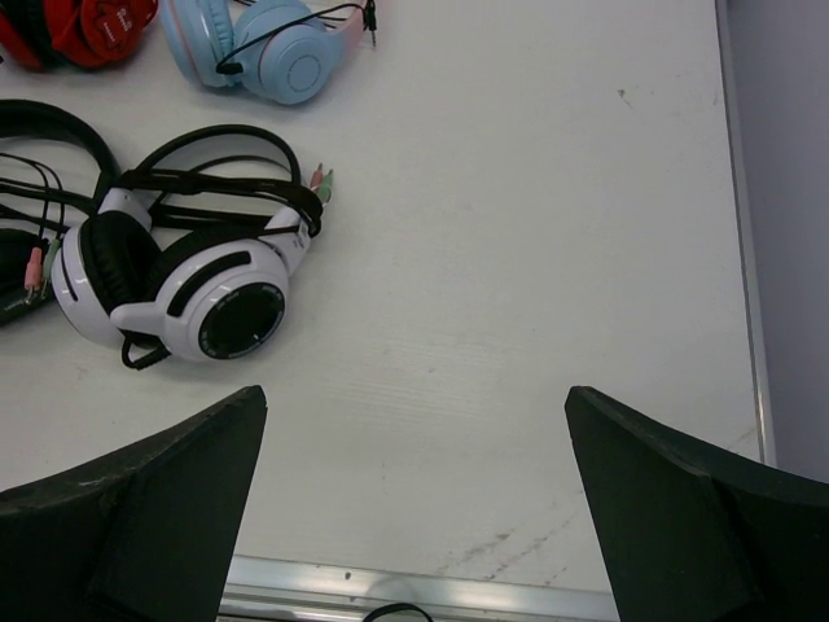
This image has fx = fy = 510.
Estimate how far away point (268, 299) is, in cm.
35.2
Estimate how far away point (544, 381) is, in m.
0.407
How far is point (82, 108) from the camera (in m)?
0.456
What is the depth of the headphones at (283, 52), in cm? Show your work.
Real span ≈ 15.1 cm
Endpoints: (172, 52), (352, 52)
Apparent span = 352 - 172 = 180 px
Distance = focal length · real span / apparent span = 510 · 15.1 / 180 = 42.8 cm
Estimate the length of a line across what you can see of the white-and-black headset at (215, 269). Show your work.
Real span ≈ 16.6 cm
Endpoints: (121, 178), (276, 327)
Apparent span = √((276 - 121)² + (327 - 178)²) = 215 px
